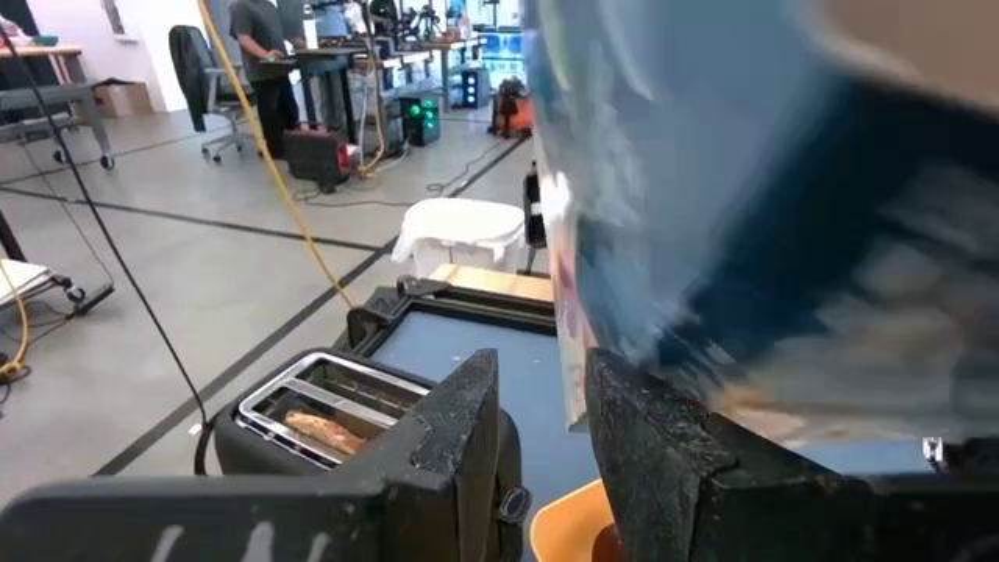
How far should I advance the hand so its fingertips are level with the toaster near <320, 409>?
about 25.1 centimetres
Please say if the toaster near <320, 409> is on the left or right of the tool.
left
